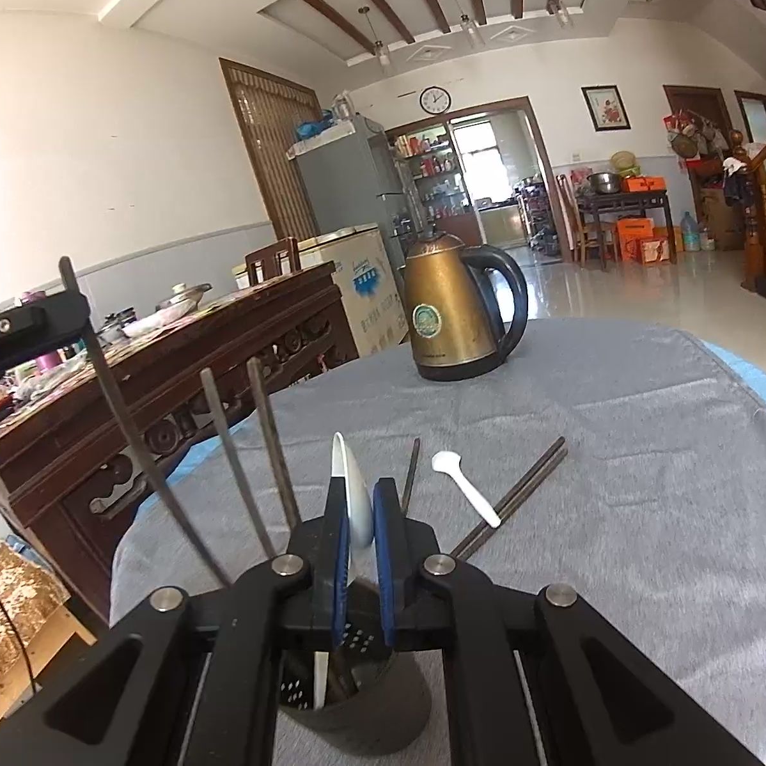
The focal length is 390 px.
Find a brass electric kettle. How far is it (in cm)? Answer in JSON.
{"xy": [457, 331], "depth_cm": 56.8}
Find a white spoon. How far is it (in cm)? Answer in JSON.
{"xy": [446, 461], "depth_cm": 41.0}
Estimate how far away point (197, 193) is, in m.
1.963
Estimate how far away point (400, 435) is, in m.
0.499
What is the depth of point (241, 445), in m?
0.608
